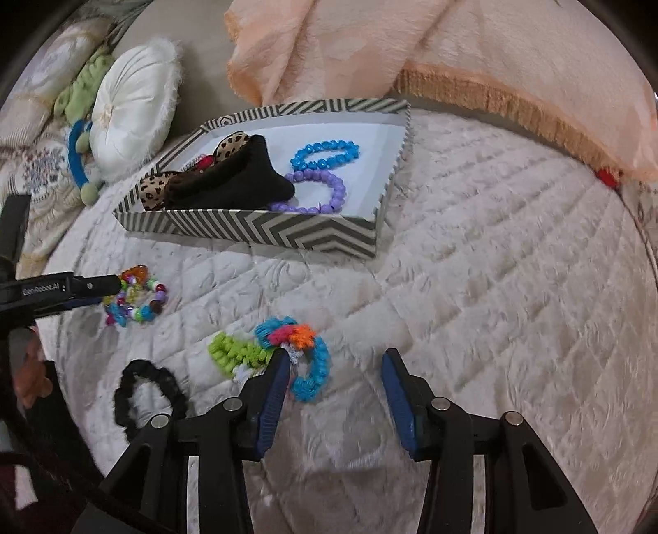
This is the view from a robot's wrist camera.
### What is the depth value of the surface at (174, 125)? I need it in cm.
Approx. 46.7cm

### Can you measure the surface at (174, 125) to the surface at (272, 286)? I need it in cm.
Approx. 65.3cm

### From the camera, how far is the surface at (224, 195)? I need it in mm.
Approx. 170mm

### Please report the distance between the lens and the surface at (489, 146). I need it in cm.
Approx. 22.0cm

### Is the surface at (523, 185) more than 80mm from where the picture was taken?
Yes

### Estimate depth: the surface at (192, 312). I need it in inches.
Approx. 6.4in

